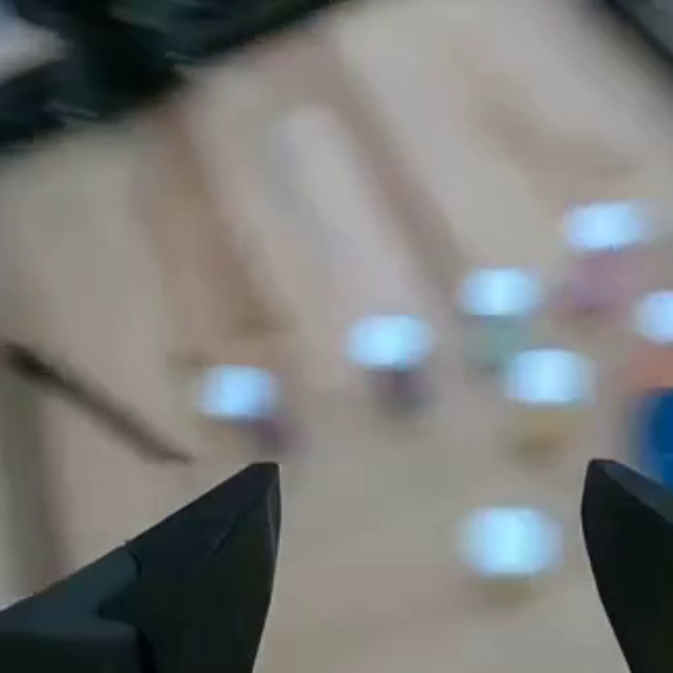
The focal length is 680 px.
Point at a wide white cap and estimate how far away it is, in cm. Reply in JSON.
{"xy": [551, 373], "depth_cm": 36.2}
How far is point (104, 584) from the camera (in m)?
0.07
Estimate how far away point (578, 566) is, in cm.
31.5
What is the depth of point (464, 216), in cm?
47.5
